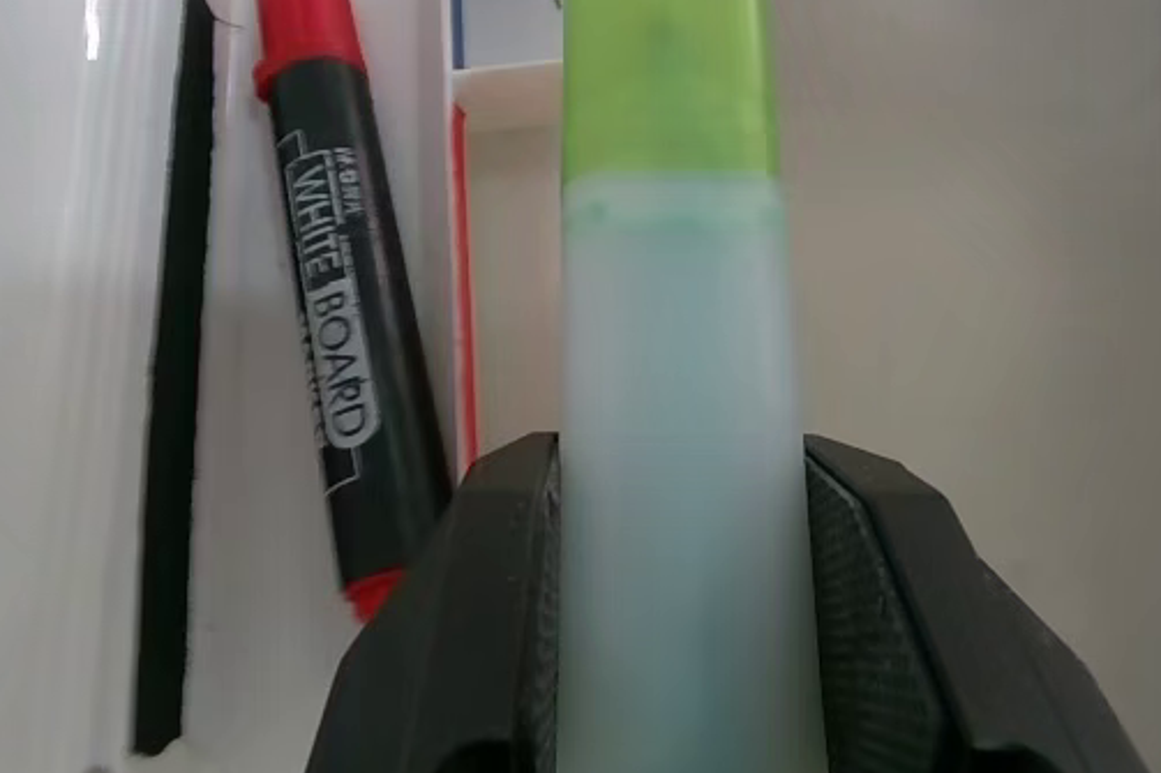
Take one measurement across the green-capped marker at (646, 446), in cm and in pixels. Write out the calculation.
Physical size ~ 2.3 cm
Opposite edges: (562, 446), (802, 446)
Apparent size = 802 - 562 = 240 px
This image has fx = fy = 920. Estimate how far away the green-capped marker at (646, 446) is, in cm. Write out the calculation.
Distance = focal length * physical size / apparent size = 920 * 2.3 / 240 = 8.8 cm
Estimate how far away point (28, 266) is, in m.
0.13
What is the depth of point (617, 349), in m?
0.09
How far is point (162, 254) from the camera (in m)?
0.15
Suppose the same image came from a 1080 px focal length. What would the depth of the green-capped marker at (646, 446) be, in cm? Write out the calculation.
Distance = focal length * physical size / apparent size = 1080 * 2.3 / 240 = 10.3 cm
